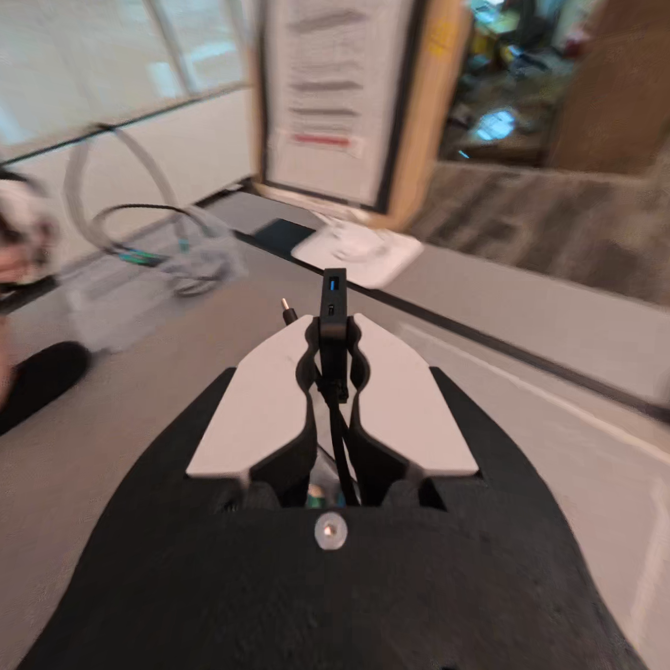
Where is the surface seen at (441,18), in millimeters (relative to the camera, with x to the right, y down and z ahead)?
(98, -291, 259)

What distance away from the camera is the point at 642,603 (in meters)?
0.207

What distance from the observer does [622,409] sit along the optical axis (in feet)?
0.971

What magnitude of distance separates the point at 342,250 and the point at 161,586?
0.562m

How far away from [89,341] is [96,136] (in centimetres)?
271.5

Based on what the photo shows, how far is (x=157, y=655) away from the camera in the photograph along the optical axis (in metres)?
0.038

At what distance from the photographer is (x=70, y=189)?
216.8cm

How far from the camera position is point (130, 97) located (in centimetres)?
224.2

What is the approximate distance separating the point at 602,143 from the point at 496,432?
2774 millimetres

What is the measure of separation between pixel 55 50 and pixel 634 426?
3383 mm

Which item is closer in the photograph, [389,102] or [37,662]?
[37,662]

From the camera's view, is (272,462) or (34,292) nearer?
(272,462)

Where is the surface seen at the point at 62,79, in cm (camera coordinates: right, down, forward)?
(-190.6, -178.6, 196.7)

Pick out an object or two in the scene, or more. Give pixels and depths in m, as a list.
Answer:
- switch (332, 308): 0.137 m

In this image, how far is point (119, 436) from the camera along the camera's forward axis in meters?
0.378

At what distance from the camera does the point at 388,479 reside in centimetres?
6.9

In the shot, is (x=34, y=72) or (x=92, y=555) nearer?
(x=92, y=555)

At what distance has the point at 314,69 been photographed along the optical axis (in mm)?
359
